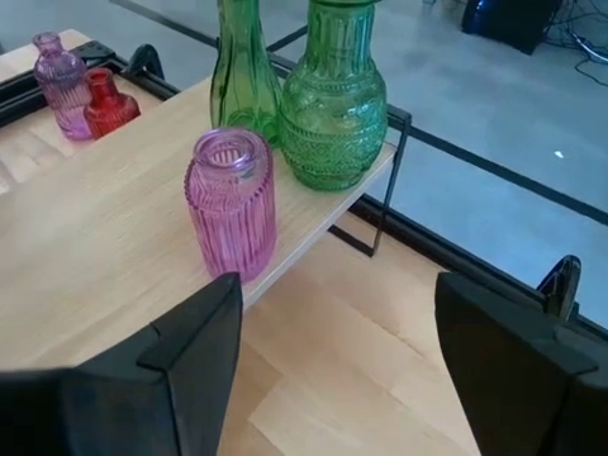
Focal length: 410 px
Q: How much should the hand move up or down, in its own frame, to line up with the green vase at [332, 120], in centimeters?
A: It's 2.7 cm up.
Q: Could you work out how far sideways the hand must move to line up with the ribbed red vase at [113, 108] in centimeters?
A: I'd say 21.3 cm left.
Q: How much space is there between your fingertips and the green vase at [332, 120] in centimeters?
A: It measures 16.3 cm.
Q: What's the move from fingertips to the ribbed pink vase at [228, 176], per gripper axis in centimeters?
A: 4.4 cm left, 0.6 cm up and 10.4 cm forward.
